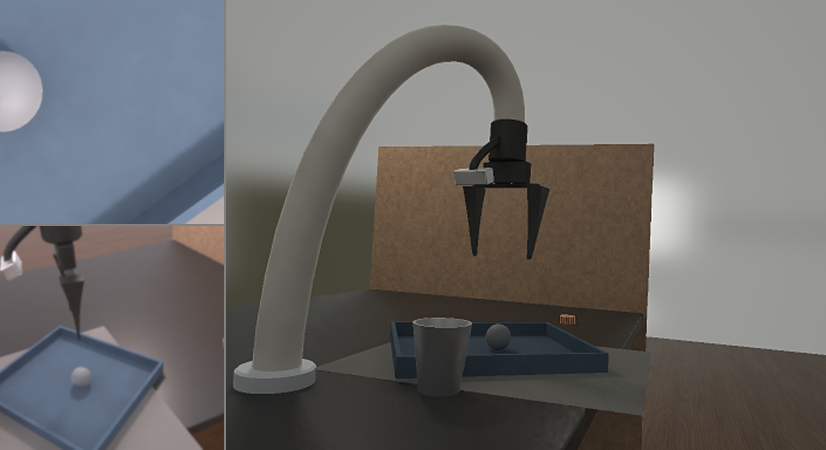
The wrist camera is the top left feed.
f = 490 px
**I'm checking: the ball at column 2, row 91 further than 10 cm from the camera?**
yep

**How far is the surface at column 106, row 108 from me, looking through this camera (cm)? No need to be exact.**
29 cm

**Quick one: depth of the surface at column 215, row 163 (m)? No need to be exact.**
0.31 m

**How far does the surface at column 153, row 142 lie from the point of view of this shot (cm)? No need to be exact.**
30 cm

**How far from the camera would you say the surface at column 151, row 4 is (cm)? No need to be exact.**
27 cm

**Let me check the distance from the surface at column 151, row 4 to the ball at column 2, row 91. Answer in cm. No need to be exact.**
10 cm

